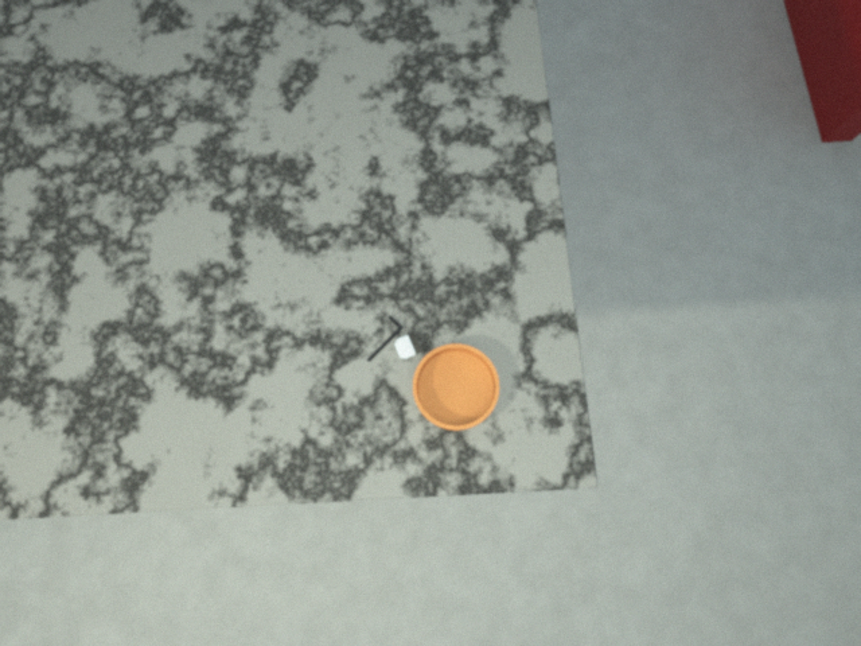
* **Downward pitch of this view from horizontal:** 74 degrees
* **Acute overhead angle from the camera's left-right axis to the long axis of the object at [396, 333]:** 47 degrees
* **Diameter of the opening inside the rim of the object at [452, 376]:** 9 centimeters
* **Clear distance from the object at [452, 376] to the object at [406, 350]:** 1 centimeter
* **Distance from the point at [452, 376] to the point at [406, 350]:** 6 centimeters
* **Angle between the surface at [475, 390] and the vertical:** 90 degrees
